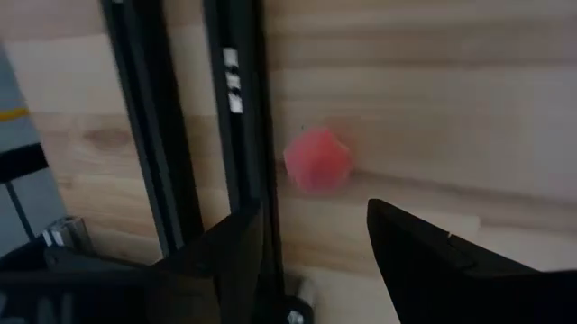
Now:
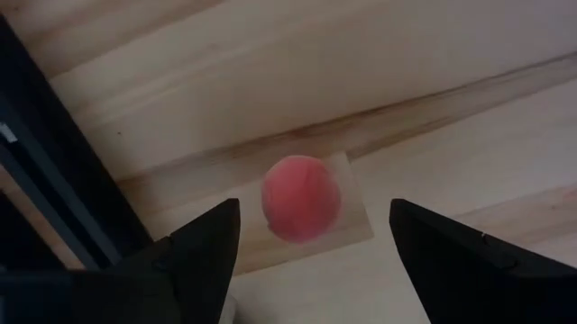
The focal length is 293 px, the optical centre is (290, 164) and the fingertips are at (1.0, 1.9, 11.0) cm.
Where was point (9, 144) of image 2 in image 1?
[232, 112]
